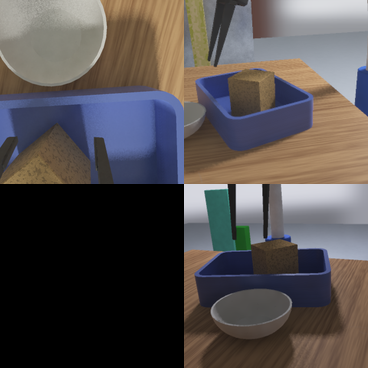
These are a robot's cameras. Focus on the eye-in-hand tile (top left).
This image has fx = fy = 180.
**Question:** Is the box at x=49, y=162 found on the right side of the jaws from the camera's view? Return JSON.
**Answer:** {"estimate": false}

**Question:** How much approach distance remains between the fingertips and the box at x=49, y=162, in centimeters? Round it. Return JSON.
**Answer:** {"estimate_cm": 2}

